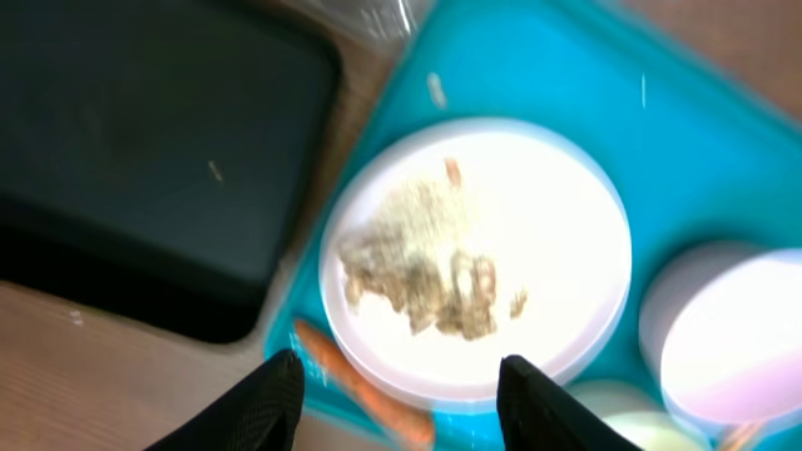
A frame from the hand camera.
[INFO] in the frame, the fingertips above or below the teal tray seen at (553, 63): Below
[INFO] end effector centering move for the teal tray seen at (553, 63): Right by 3.3 inches; up by 2.2 inches
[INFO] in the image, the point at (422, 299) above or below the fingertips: Above
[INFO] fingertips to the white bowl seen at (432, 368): 8.0 inches
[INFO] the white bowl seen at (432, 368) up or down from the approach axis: Down
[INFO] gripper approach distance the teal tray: 6.7 inches
